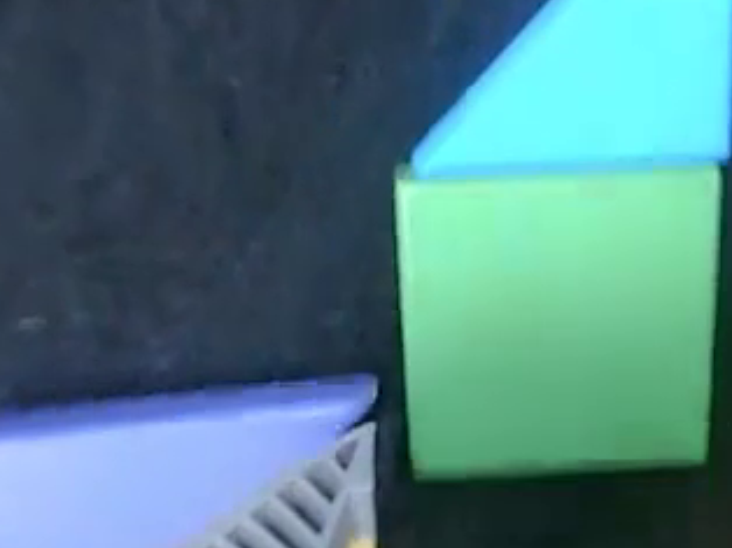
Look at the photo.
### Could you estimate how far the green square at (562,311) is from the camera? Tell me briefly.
Measured from the camera, the green square at (562,311) is 117 millimetres away.

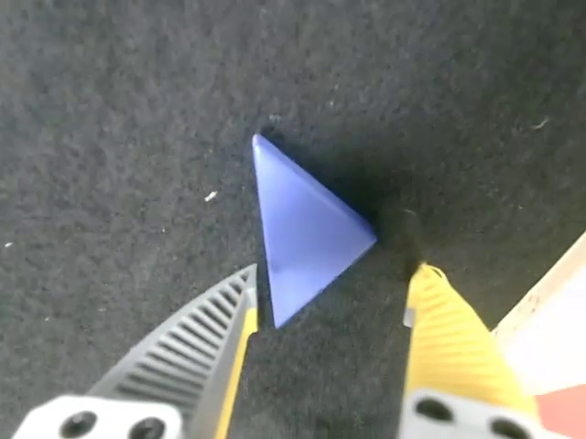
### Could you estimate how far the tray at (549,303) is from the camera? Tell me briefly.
Measured from the camera, the tray at (549,303) is 141 millimetres away.

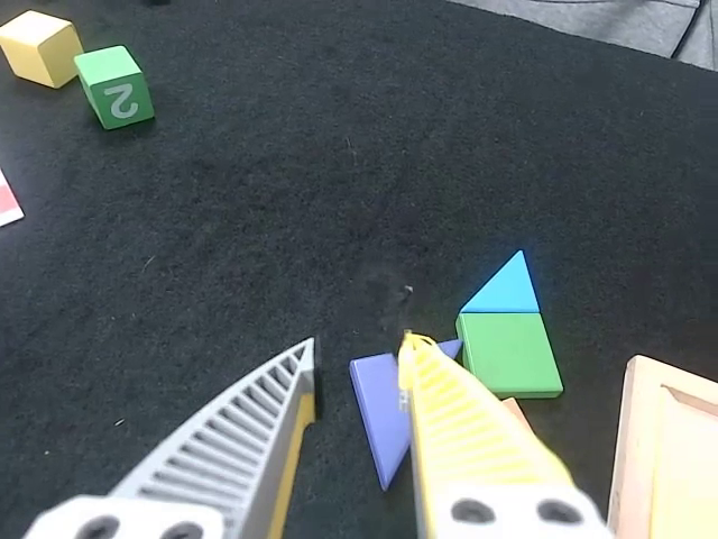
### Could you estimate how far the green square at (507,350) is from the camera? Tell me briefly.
Measured from the camera, the green square at (507,350) is 198 millimetres away.

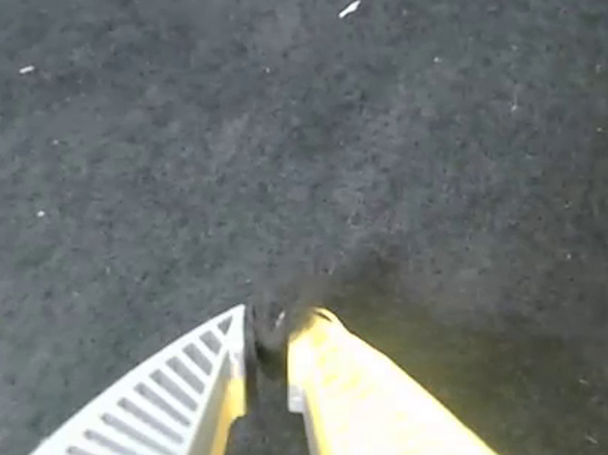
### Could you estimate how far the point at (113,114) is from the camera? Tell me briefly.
Measured from the camera, the point at (113,114) is 144 millimetres away.

